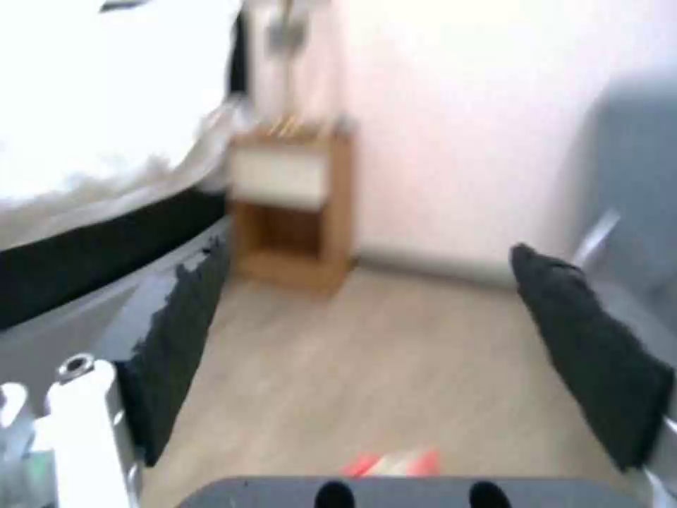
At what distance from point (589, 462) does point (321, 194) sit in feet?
2.931

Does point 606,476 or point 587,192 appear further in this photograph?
point 587,192

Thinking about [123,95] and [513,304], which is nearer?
[123,95]

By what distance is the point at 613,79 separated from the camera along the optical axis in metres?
1.097

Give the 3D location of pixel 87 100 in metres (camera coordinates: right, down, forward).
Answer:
(-0.601, -0.280, 0.813)

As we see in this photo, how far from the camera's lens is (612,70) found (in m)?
1.093

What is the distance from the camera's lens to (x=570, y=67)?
1.128m

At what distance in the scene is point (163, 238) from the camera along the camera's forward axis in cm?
105.8

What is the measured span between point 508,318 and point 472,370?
0.330m

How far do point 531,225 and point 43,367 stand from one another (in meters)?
1.501

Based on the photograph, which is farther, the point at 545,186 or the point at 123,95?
the point at 545,186

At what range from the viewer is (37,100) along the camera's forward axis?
2.356ft

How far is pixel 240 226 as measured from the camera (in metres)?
1.349

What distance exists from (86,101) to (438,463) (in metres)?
1.021

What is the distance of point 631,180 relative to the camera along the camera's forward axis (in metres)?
1.008

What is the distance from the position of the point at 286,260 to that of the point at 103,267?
65.8 centimetres

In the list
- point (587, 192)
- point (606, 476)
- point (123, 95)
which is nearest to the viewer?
point (606, 476)

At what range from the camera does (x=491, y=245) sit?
1338 millimetres

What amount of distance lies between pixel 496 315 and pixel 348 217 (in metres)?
0.629

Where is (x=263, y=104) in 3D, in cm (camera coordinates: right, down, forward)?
(-33.7, -50.7, 152.8)

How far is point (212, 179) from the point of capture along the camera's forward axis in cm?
124.8

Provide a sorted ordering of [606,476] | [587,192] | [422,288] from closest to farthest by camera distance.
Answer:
[606,476] < [587,192] < [422,288]

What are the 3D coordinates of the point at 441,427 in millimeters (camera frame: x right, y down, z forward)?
(244, 306, 814)
